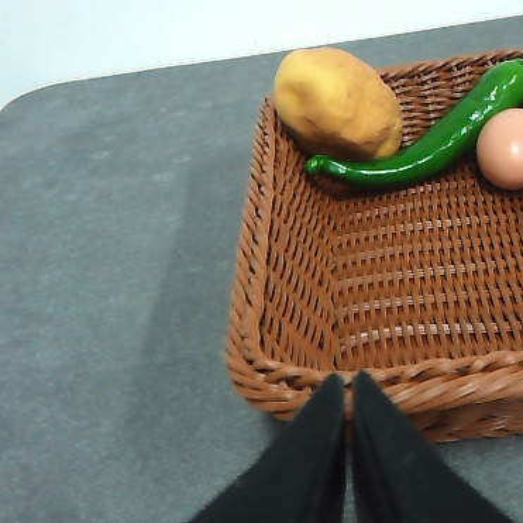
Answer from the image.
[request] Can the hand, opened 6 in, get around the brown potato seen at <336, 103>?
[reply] Yes.
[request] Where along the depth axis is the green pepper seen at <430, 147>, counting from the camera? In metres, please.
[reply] About 0.392 m.
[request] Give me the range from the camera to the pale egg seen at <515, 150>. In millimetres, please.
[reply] About 360 mm.
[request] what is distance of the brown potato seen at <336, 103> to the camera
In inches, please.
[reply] About 14.0 in.
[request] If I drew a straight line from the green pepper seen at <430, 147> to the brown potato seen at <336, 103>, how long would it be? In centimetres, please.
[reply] About 7.0 cm.
